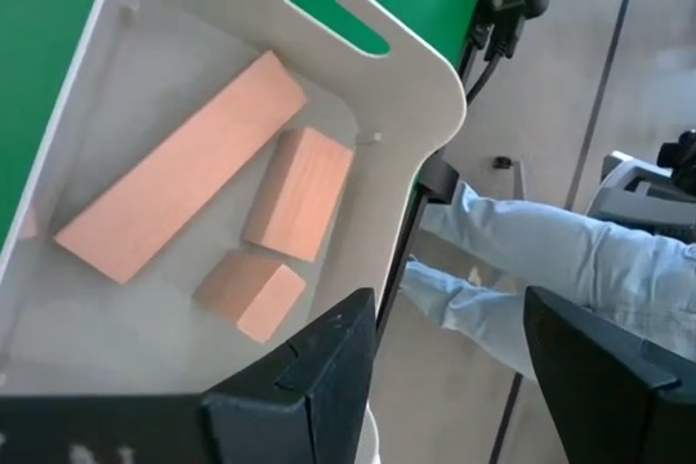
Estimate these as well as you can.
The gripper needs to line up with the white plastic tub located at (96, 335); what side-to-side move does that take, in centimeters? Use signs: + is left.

+13.9

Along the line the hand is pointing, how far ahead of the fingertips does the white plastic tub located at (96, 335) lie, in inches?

1.9

